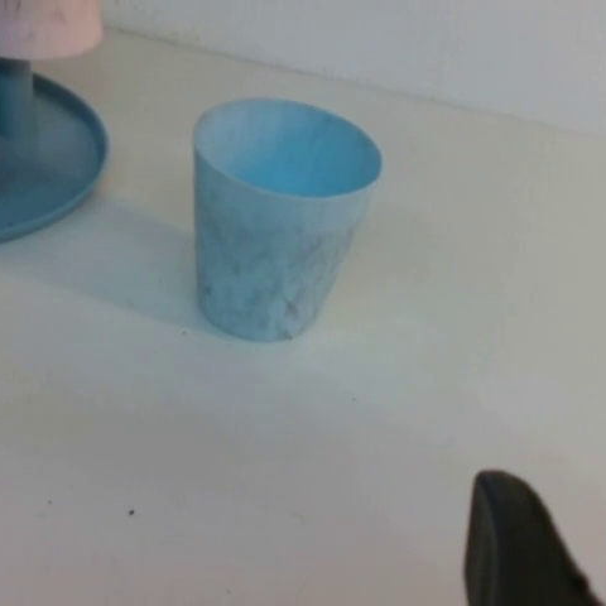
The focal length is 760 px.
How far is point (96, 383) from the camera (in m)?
0.319
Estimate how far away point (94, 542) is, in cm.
26.6
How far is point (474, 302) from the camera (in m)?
0.411
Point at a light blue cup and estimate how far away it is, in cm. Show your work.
Pixel: (288, 173)
Edges: (287, 101), (287, 337)
Size in the image = 337 − 101 = 236 px
Real size ≈ 10.8 cm
Distance = focal length × real size / size in the image = 760 × 10.8 / 236 = 34.8 cm
